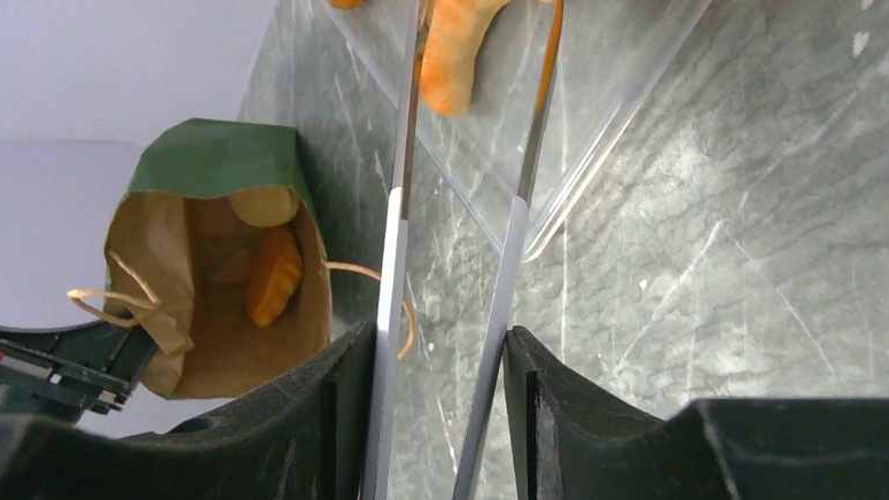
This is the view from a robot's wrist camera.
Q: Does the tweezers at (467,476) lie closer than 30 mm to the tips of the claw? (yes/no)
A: no
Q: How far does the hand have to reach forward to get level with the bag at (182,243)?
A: around 20.4 cm
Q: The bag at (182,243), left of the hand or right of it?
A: left
